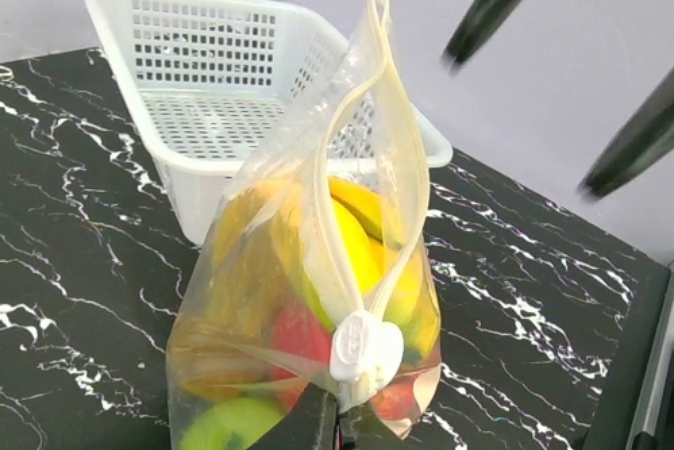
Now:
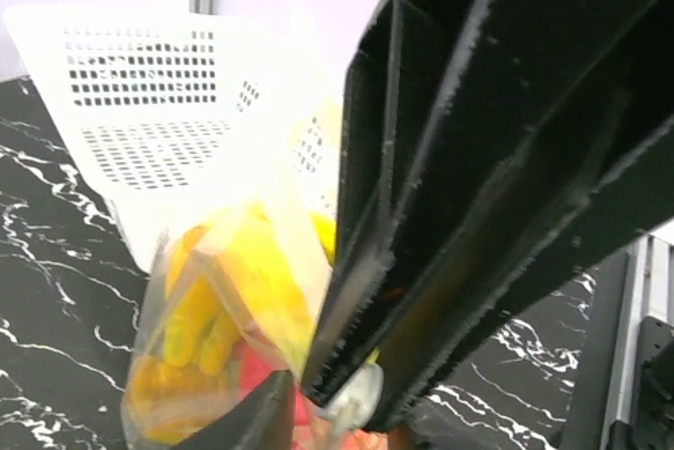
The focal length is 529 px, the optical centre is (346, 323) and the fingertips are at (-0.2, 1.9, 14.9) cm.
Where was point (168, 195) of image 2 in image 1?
[221, 166]
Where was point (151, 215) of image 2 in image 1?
[201, 186]
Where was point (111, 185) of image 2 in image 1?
[167, 152]
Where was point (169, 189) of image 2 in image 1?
[222, 161]
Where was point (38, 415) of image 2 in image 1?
[81, 364]
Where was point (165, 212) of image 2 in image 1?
[213, 185]
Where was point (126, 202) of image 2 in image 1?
[178, 169]
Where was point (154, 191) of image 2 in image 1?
[205, 163]
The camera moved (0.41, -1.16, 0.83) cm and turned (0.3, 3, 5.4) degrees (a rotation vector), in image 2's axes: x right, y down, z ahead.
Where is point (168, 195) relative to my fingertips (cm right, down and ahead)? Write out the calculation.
Match in image 1: (221, 166)
Lens distortion: small
Without the rotation = (221, 166) rotated by (-0.3, -3, -5.4) degrees = (177, 181)
Parallax in y = 181 - 195 = -14 px
Pixels from centre = 181 - 323 = -142 px
Depth = (focal length · move down - pixels from centre · move ahead) / parallax = (529 · (-1.16) - (-142) · 0.83) / (-14) = (-613.64 - (-117.86)) / (-14) = -495.78 / (-14) = 35.4 cm
Right of the camera ≈ -12.0 cm
Down from the camera ≈ -8.7 cm
From the fingertips = (right, down, depth) - fingertips = (-12.0, -8.7, 35.4) - (-0.2, 1.9, 14.9) = (-11.8, -10.6, 20.5) cm
Between the fingers? no
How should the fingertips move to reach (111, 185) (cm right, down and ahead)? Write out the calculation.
Match in image 1: (167, 152)
Lens distortion: small, but there's too little parallax to triangulate reliably
Estimated depth ≈ 33.8 cm
Right of the camera ≈ -15.2 cm
Down from the camera ≈ -8.9 cm
From the fingertips = (right, down, depth) - fingertips = (-15.2, -8.9, 33.8) - (-0.2, 1.9, 14.9) = (-15.0, -10.8, 18.9) cm
Between the fingers? no
